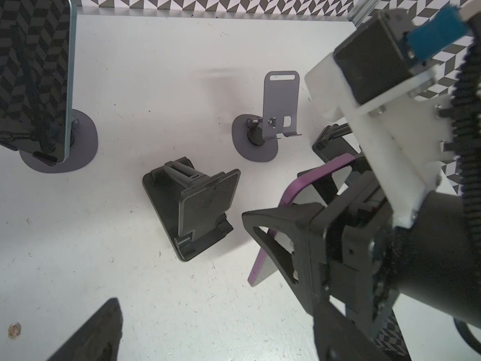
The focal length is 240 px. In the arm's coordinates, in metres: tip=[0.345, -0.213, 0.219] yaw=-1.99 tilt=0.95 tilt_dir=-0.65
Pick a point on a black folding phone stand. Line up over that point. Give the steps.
Black folding phone stand: at (190, 197)
Where the gripper would land: (155, 302)
Error right in the picture ≈ 0.013 m
Error up in the picture ≈ 0.081 m
Picture right, in the arm's axes = (cos(yaw), sin(yaw)) = (cos(-1.99), sin(-1.99)) = (-0.407, -0.913)
Picture up, in the arm's axes = (-sin(yaw), cos(yaw)) = (0.913, -0.407)
Move = error right × picture right + error up × picture up = 0.013 × (-0.407, -0.913) + 0.081 × (0.913, -0.407) = (0.069, -0.045) m
Goal = tip + move = (0.345, -0.213) + (0.069, -0.045) = (0.414, -0.258) m
Distance to move = √(0.069² + (-0.045)²) = 0.082 m
Already lined up (within 0.02 m)? 0.082 ≥ 0.02, so no
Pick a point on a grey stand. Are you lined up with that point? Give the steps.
Grey stand: at (262, 151)
Where the gripper would land: (155, 302)
Error right in the picture ≈ 0.151 m
Error up in the picture ≈ 0.205 m
Picture right, in the arm's axes = (cos(yaw), sin(yaw)) = (cos(-1.99), sin(-1.99)) = (-0.407, -0.913)
Picture up, in the arm's axes = (-sin(yaw), cos(yaw)) = (0.913, -0.407)
Move = error right × picture right + error up × picture up = 0.151 × (-0.407, -0.913) + 0.205 × (0.913, -0.407) = (0.126, -0.221) m
Goal = tip + move = (0.345, -0.213) + (0.126, -0.221) = (0.471, -0.434) m
Distance to move = √(0.126² + (-0.221)²) = 0.254 m
Lined up (within 0.02 m)? 0.254 ≥ 0.02, so no
